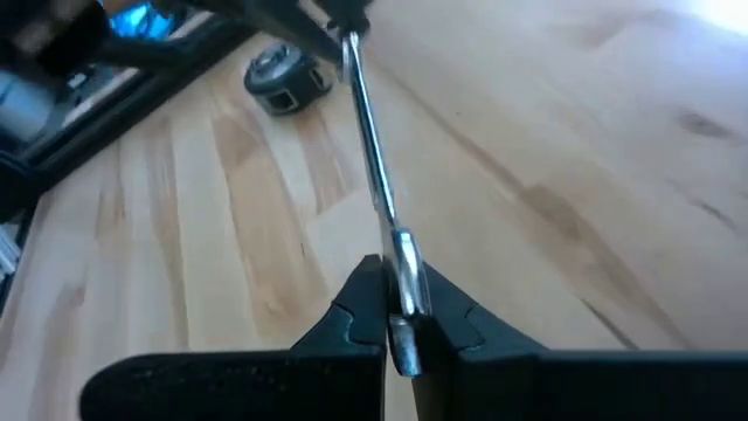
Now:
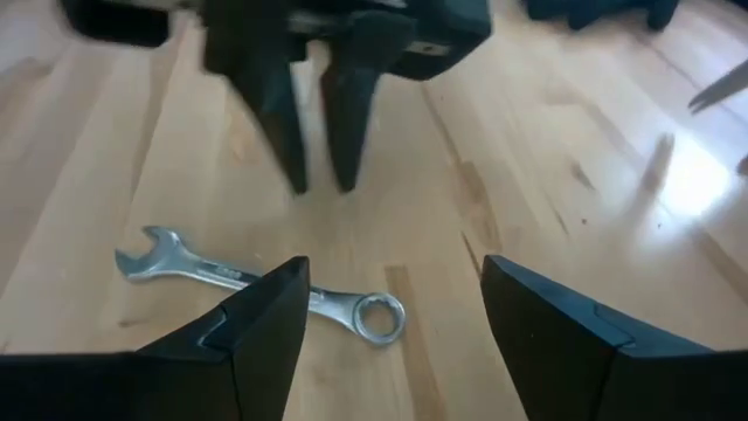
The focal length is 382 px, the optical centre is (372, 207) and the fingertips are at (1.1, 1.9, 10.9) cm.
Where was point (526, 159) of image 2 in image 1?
[610, 140]
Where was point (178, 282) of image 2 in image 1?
out of view
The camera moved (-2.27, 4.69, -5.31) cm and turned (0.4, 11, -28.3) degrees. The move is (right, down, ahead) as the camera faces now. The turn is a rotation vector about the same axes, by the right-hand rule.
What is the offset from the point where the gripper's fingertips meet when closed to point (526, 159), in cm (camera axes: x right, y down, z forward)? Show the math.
In image 1: (610, 140)
Lens distortion: small
Without the rotation = (610, 140) rotated by (-0.4, -11, 28.3) degrees = (523, 242)
Shift in y = 242 - 159 = 83 px
Pixels from centre = 242 - 207 = 35 px
Depth = (focal length * move down - pixels from centre * move ahead) / shift = (382 * 4.69 - 35 * (-5.31)) / 83 = (1791.58 - (-185.85)) / 83 = 1977.43 / 83 = 23.8 cm
Right of the camera = (x - centre x) * depth / focal length = (526 - 372) * 23.8 / 382 = 9.6 cm
Down from the camera = (y - centre y) * depth / focal length = (159 - 207) * 23.8 / 382 = -3.0 cm
From the fingertips = (right, down, depth) - fingertips = (9.6, -3.0, 23.8) - (1.1, 1.9, 10.9) = (8.5, -4.9, 12.9) cm
Between the fingers? no
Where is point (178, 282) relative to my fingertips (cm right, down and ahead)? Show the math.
In image 1: out of view, so can't triangulate
Estimated depth ≈ 17.9 cm
Right of the camera = (x - centre x) * depth / focal length = (178 - 372) * 17.9 / 382 = -9.1 cm
Down from the camera = (y - centre y) * depth / focal length = (282 - 207) * 17.9 / 382 = 3.5 cm
From the fingertips = (right, down, depth) - fingertips = (-9.1, 3.5, 17.9) - (1.1, 1.9, 10.9) = (-10.2, 1.6, 7.0) cm
Between the fingers? no
